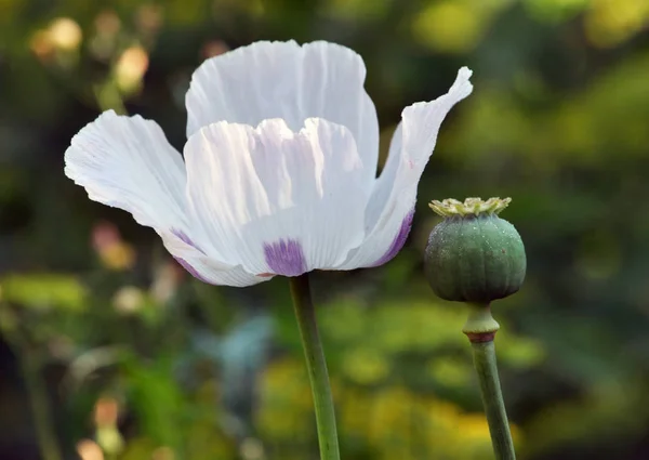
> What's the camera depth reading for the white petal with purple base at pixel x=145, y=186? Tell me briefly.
Estimated at 14.3 inches.
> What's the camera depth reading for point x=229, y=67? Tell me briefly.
Estimated at 15.5 inches.
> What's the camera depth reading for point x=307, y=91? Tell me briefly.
Estimated at 15.8 inches.
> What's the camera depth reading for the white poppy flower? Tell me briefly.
Estimated at 13.7 inches.
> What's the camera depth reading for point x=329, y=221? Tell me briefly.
Estimated at 13.5 inches.
